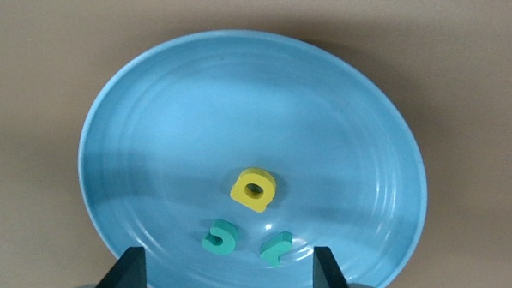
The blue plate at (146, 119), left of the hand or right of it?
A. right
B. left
B. left

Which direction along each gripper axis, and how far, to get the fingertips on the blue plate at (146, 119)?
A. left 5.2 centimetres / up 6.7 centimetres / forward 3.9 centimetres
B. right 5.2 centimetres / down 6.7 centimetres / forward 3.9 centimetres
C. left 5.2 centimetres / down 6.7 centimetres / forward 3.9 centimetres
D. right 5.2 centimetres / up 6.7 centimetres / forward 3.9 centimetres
A. left 5.2 centimetres / up 6.7 centimetres / forward 3.9 centimetres

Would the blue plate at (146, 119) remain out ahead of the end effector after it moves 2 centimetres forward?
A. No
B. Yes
B. Yes

